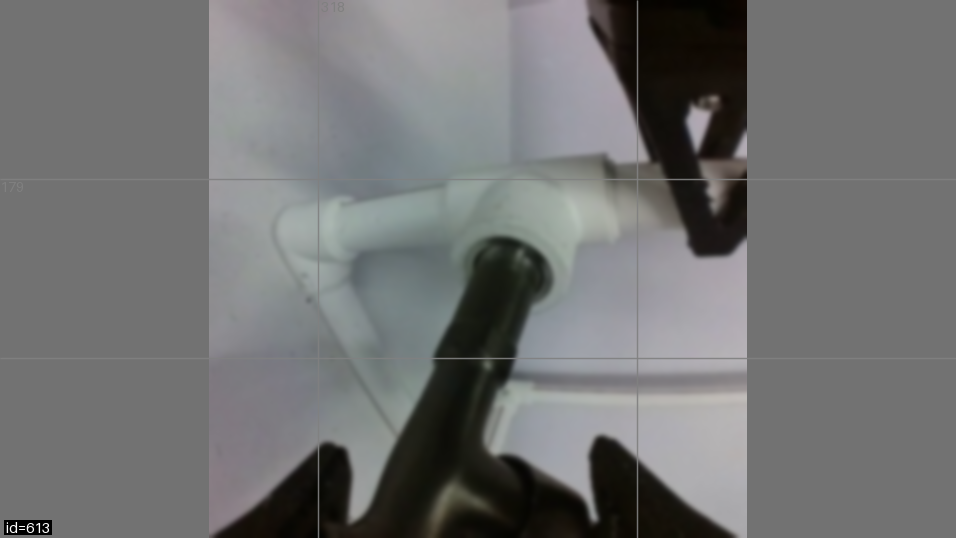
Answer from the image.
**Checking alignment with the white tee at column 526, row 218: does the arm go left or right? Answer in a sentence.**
To grasp the white tee at column 526, row 218, the jaws have to slide right.

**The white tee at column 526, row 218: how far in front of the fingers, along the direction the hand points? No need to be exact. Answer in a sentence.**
For the fingertips to be even with the white tee at column 526, row 218, the arm must advance 49 mm.

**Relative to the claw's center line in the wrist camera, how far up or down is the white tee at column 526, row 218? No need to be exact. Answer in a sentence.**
The up/down move of the end effector in its own frame that lines it up with the white tee at column 526, row 218 is 50 mm up.

